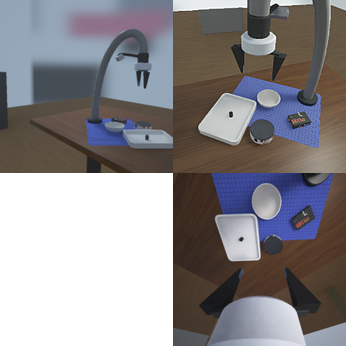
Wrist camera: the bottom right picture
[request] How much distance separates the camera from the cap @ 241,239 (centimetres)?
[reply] The depth is 34.9 centimetres.
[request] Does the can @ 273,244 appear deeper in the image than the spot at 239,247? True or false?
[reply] false
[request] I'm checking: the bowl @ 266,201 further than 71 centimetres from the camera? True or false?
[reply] false
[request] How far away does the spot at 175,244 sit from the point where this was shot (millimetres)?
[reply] Maybe 413 millimetres.
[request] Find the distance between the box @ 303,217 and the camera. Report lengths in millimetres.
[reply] I'd estimate 285 millimetres.
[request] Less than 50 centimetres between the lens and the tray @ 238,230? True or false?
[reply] true
